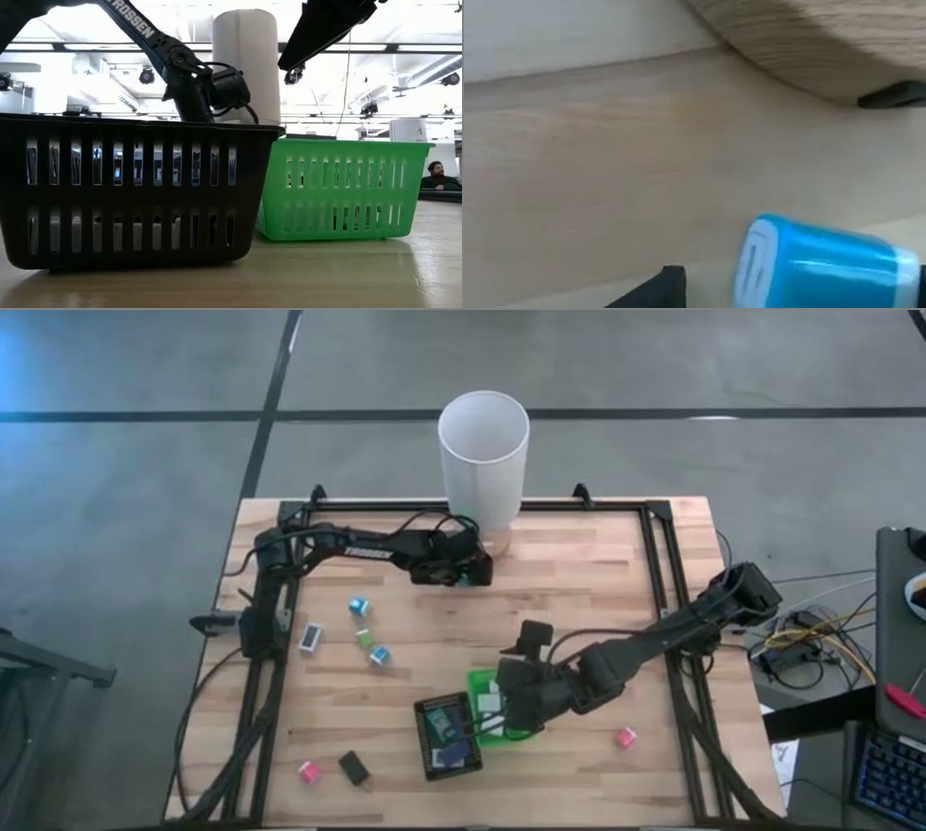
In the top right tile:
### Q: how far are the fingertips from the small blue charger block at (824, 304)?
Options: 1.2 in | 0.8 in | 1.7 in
0.8 in

